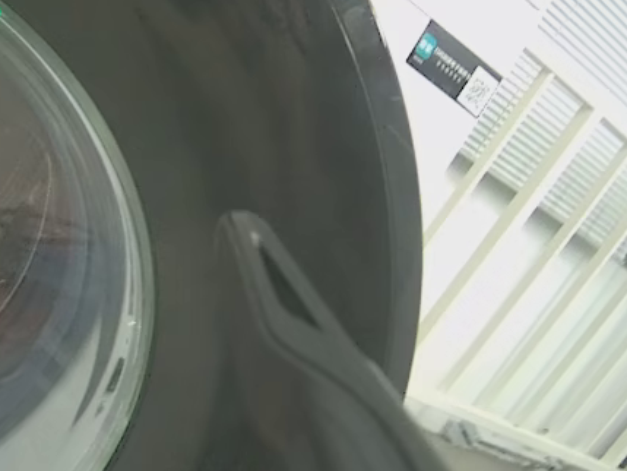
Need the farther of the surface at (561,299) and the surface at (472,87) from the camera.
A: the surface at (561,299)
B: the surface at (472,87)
A
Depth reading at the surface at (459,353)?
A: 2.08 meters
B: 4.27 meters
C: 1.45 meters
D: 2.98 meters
A
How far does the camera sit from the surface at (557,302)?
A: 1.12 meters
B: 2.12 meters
B
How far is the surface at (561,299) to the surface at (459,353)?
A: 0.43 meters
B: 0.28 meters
B
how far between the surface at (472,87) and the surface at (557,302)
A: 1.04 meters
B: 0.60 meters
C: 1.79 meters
C
